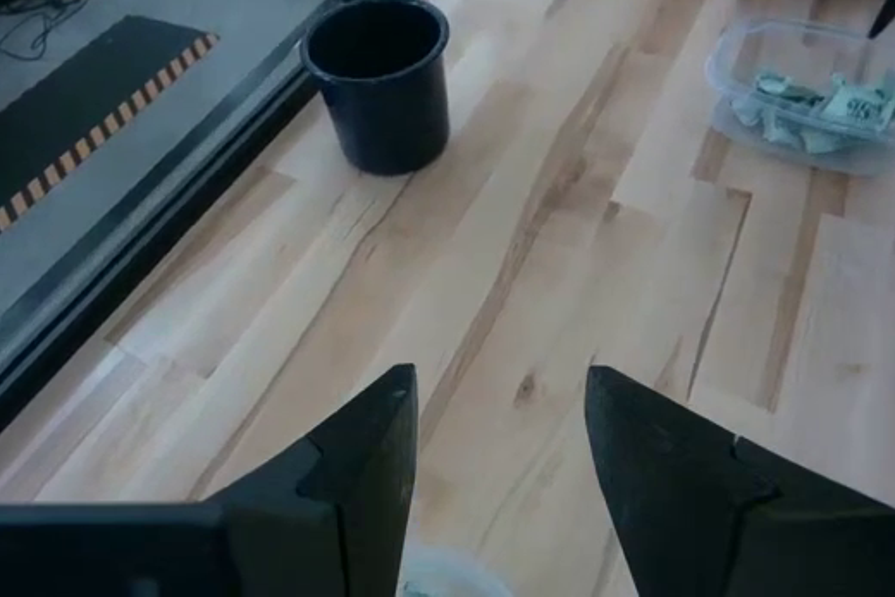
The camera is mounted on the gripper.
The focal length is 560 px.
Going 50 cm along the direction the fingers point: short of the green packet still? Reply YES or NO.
NO

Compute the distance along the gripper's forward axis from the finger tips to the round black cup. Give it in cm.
36.6

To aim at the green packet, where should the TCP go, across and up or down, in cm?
right: 27.2, up: 4.6

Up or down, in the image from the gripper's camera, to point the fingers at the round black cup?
up

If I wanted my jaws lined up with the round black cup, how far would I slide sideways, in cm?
left: 7.2

